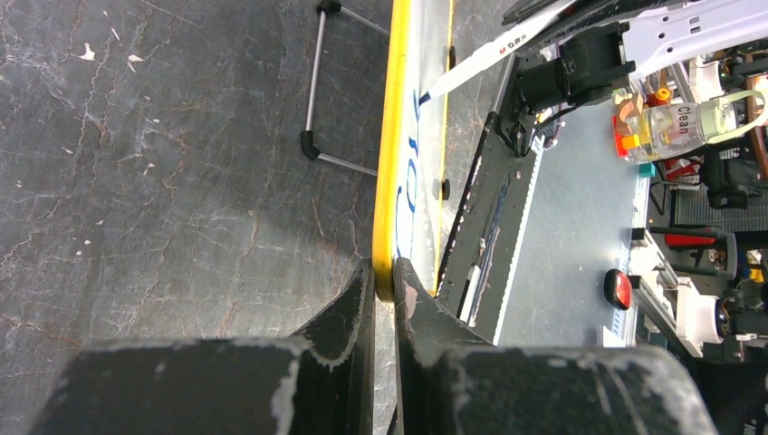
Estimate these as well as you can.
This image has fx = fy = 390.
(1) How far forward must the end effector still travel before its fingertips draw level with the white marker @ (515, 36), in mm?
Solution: 103
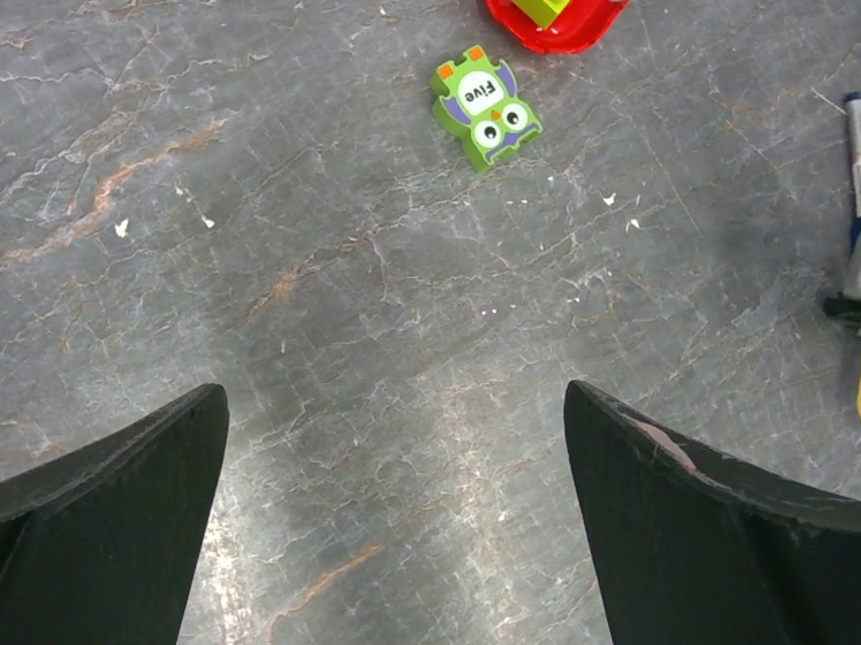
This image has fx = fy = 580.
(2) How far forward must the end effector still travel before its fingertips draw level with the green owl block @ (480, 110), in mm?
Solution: 256
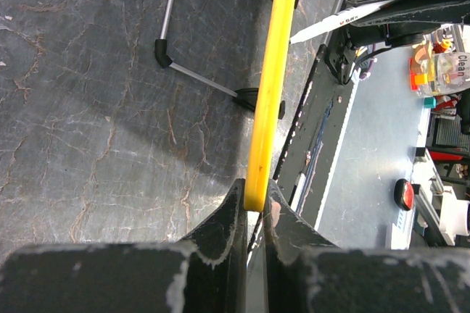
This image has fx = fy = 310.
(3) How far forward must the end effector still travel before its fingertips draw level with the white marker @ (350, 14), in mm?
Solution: 141
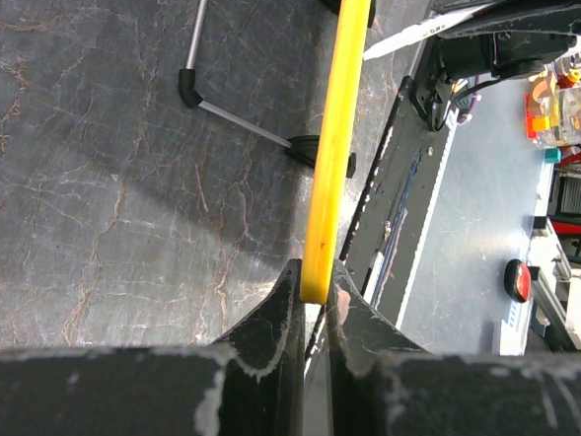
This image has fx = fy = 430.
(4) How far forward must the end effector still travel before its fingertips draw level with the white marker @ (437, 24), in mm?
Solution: 174
